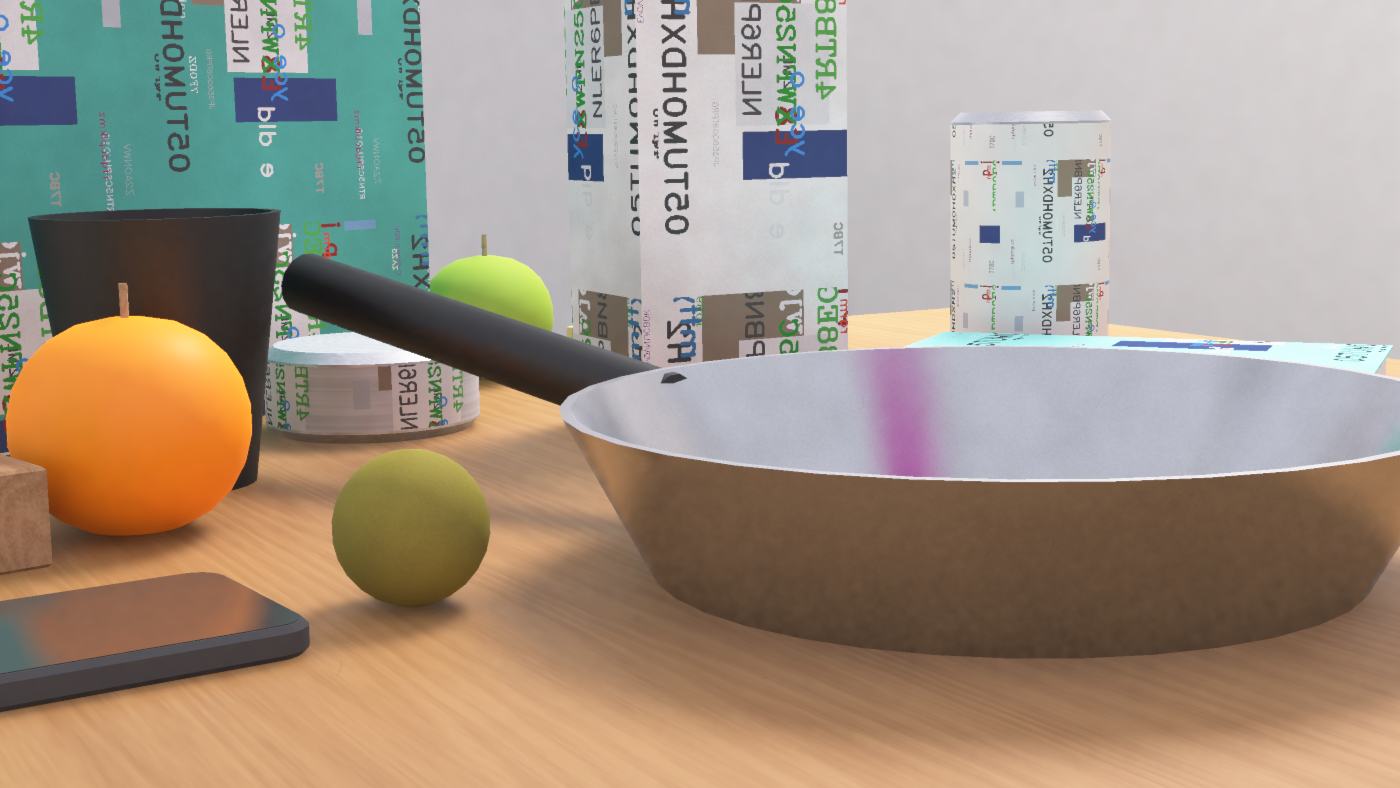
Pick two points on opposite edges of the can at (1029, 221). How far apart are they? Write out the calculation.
True span ≈ 6.5 cm
Edge pixels: (950, 221), (1109, 223)
Span in pixels = √((1109 − 950)² + (223 − 221)²) = 159 px
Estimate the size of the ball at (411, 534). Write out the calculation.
True span ≈ 3.9 cm
Edge pixels: (411, 449), (411, 606)
Span in pixels = 606 − 449 = 157 px
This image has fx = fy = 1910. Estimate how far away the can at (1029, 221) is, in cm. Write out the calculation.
Distance from the camera = focal length × true span ÷ span in pixels = 1910 × 6.5 ÷ 159 = 78.1 cm
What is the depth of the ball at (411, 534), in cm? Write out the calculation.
Distance from the camera = focal length × true span ÷ span in pixels = 1910 × 3.9 ÷ 157 = 47.4 cm
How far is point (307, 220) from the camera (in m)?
0.815
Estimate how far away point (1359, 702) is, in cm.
39.3
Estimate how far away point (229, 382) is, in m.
0.566
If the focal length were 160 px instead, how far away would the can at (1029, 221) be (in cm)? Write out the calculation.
Distance from the camera = focal length × true span ÷ span in pixels = 160 × 6.5 ÷ 159 = 6.5 cm
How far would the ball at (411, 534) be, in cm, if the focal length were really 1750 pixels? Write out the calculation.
Distance from the camera = focal length × true span ÷ span in pixels = 1750 × 3.9 ÷ 157 = 43.5 cm
